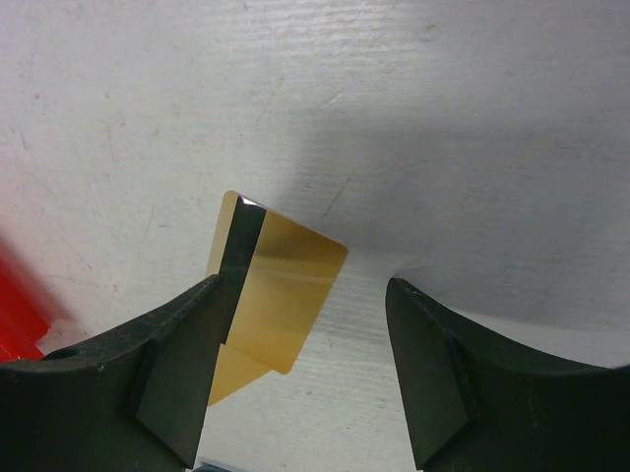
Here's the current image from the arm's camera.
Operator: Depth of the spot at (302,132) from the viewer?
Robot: ~13.1 centimetres
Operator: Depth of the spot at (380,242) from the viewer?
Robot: ~14.2 centimetres
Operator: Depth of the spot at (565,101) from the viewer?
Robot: ~10.4 centimetres
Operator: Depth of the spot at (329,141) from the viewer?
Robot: ~12.9 centimetres
